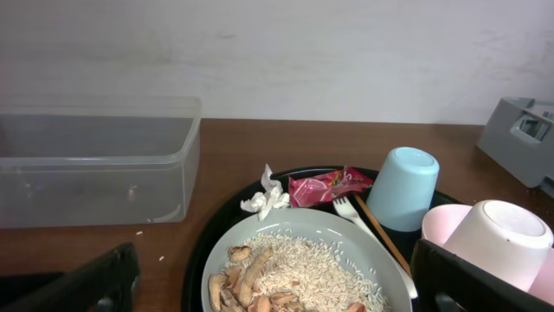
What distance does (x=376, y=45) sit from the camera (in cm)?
56.7

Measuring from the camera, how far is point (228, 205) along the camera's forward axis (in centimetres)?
34.5

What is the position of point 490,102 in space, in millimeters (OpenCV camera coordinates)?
(493, -125, 645)

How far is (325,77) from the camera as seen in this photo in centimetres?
59.3

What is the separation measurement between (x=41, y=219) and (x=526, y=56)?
897 millimetres

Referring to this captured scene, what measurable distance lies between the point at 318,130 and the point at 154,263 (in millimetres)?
409

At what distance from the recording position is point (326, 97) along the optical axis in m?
0.61

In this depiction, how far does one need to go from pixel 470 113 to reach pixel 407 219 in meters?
0.47

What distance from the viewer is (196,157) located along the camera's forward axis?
1.279 ft

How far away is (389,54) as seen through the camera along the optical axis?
0.58 m

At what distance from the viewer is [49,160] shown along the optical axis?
0.869 ft

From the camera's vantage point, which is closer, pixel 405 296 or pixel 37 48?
pixel 405 296

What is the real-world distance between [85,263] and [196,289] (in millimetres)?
130

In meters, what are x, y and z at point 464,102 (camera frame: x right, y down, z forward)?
(0.429, -0.124, 0.640)

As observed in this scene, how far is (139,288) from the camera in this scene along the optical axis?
26.3 cm

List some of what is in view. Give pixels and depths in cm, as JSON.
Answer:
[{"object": "pink bowl", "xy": [443, 227], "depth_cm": 30.5}]

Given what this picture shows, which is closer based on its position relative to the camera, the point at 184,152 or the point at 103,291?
the point at 103,291

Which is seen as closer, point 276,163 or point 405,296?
point 405,296
